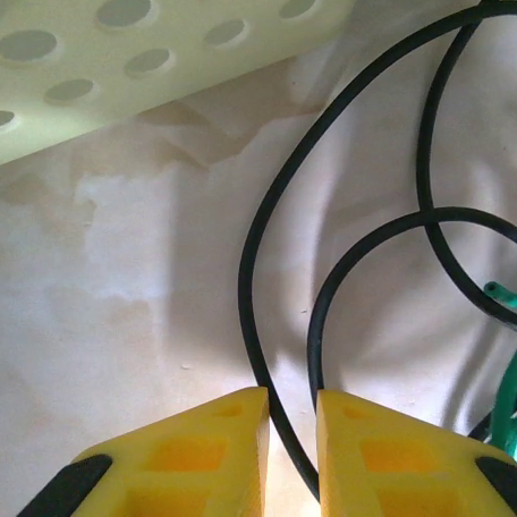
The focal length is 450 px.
(1) displacement to the pale yellow perforated plastic basket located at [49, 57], fingertip origin, gripper axes
Solution: Estimate: 3.7cm to the left, 6.9cm up and 0.3cm forward.
